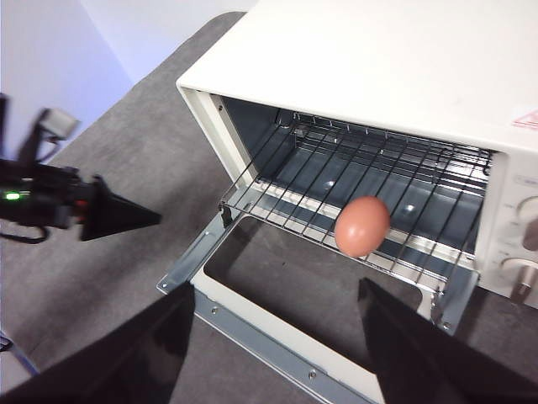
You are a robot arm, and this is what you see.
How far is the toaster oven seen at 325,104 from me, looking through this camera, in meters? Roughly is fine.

Roughly 0.28 m.

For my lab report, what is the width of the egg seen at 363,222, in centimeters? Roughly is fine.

Somewhere near 5 cm.

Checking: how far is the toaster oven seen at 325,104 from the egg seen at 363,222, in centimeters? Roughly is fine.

approx 12 cm

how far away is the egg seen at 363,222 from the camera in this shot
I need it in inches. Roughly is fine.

Roughly 13 in from the viewpoint.

